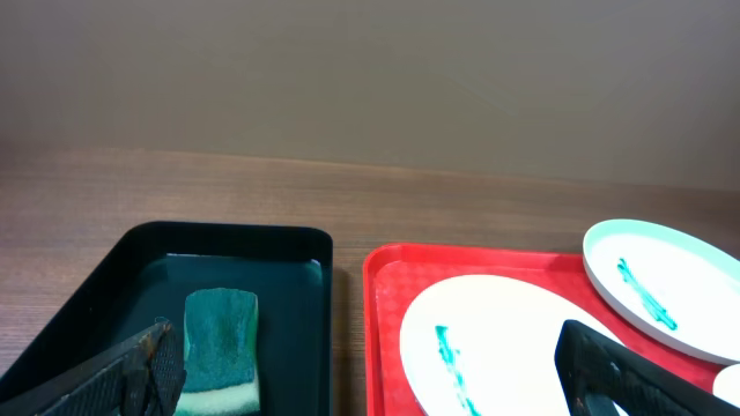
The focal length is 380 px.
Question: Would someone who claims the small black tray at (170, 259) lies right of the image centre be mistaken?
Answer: yes

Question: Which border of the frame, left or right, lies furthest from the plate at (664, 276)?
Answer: left

